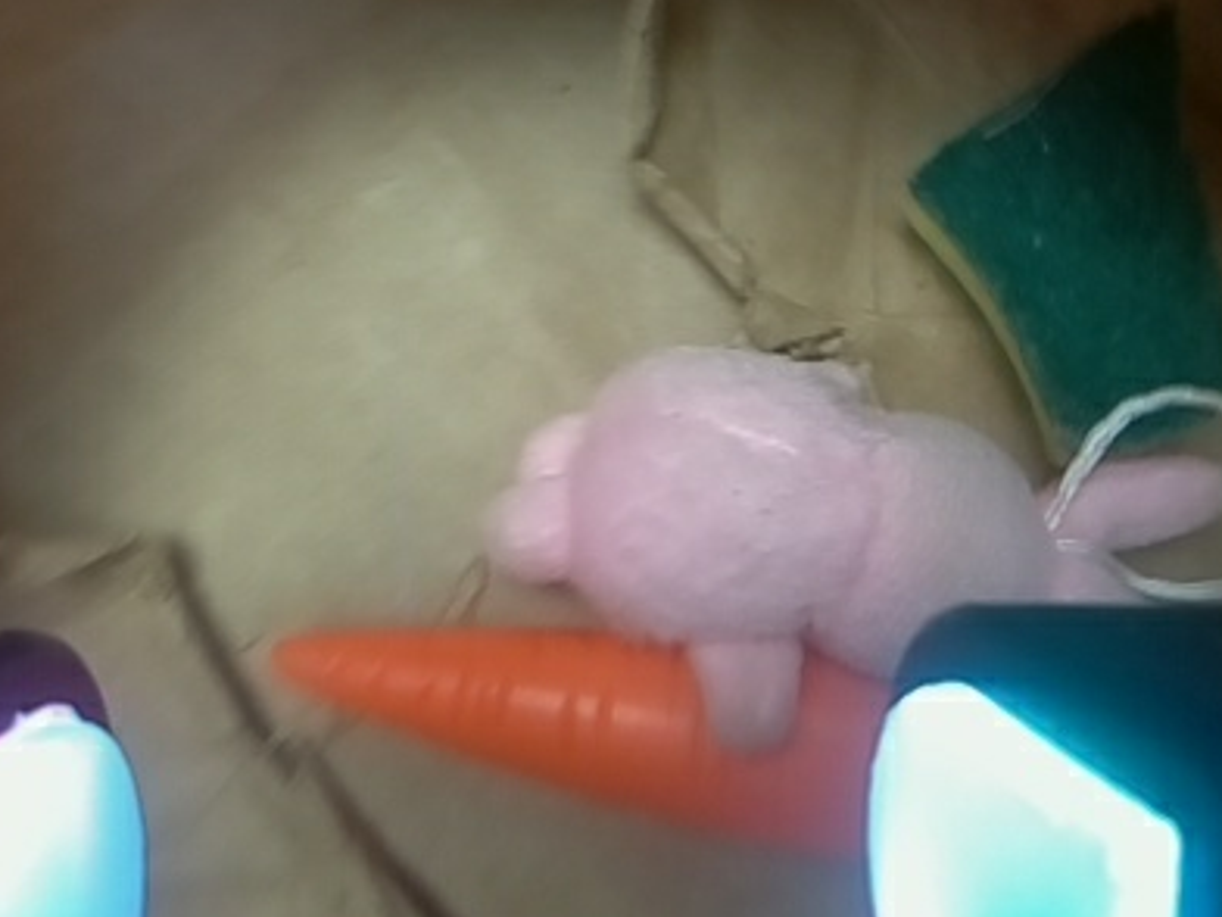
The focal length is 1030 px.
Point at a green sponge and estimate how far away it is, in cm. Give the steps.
Location: (1064, 210)
Edges: (1032, 96), (1148, 389)
Size in pixels = sqrt((1148 - 1032)^2 + (389 - 96)^2) = 315 px
True size: about 4.5 cm
Depth = focal length * true size / size in pixels = 1030 * 4.5 / 315 = 14.7 cm
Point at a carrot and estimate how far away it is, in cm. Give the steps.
Location: (593, 715)
Edges: (559, 788), (593, 633)
Size in pixels = sqrt((593 - 559)^2 + (788 - 633)^2) = 159 px
True size: about 2.4 cm
Depth = focal length * true size / size in pixels = 1030 * 2.4 / 159 = 15.5 cm
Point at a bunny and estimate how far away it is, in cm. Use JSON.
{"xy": [731, 500], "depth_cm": 13.1}
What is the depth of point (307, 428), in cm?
17.2
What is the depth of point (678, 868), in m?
0.158
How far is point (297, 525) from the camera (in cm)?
17.0
